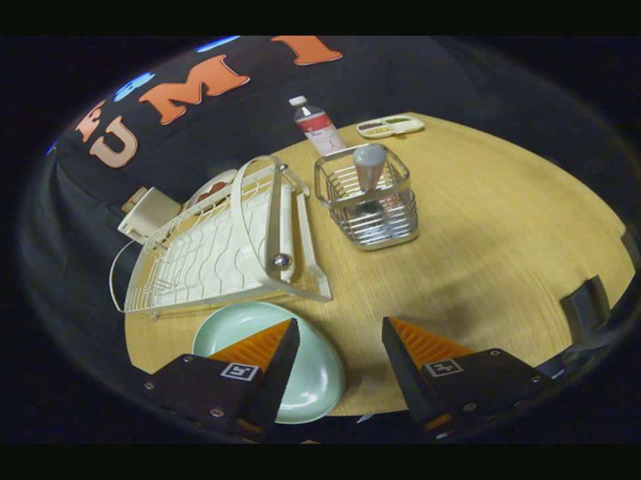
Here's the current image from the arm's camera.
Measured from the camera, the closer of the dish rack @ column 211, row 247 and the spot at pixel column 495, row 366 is the spot at pixel column 495, row 366.
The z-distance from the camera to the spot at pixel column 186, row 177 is 25.7 inches.
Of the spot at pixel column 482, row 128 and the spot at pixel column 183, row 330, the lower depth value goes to the spot at pixel column 183, row 330.
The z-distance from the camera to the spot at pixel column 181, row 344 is 10.6 inches.
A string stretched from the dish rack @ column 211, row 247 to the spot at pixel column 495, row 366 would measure 17.3 inches.
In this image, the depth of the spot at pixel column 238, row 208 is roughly 6.3 inches.
